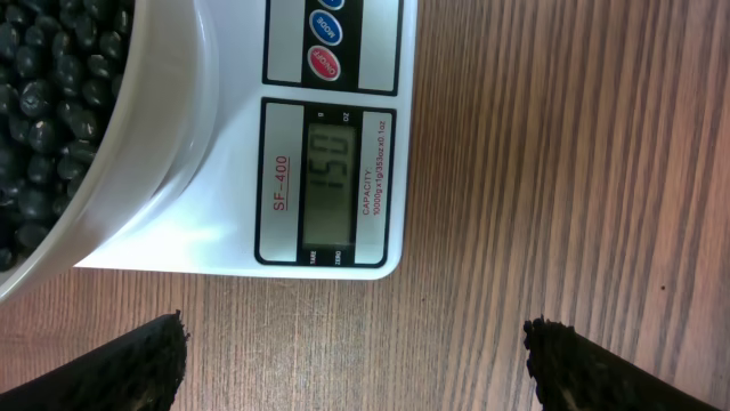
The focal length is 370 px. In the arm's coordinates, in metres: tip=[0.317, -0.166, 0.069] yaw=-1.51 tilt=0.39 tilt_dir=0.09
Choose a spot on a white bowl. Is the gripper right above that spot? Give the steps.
White bowl: at (153, 147)
Where the gripper would land: (366, 275)
Error right in the image ≈ -0.051 m
Error up in the image ≈ 0.047 m
Image right, in the arm's axes = (cos(yaw), sin(yaw)) = (cos(-1.51), sin(-1.51)) = (0.061, -0.998)
Image up, in the arm's axes = (-sin(yaw), cos(yaw)) = (0.998, 0.061)
Move = error right × image right + error up × image up = -0.051 × (0.061, -0.998) + 0.047 × (0.998, 0.061) = (0.044, 0.054) m
Target = tip + move = (0.317, -0.166) + (0.044, 0.054) = (0.361, -0.112) m
Distance to move = √(0.044² + 0.054²) = 0.070 m
Lined up (within 0.02 m)? 0.070 ≥ 0.02, so no
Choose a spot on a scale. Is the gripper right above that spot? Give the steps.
Scale: at (288, 210)
Where the gripper would land: (366, 275)
Error right in the image ≈ -0.032 m
Error up in the image ≈ 0.027 m
Image right, in the arm's axes = (cos(yaw), sin(yaw)) = (cos(-1.51), sin(-1.51)) = (0.061, -0.998)
Image up, in the arm's axes = (-sin(yaw), cos(yaw)) = (0.998, 0.061)
Move = error right × image right + error up × image up = -0.032 × (0.061, -0.998) + 0.027 × (0.998, 0.061) = (0.025, 0.034) m
Target = tip + move = (0.317, -0.166) + (0.025, 0.034) = (0.342, -0.132) m
Distance to move = √(0.025² + 0.034²) = 0.042 m
Lined up (within 0.02 m)? 0.042 ≥ 0.02, so no
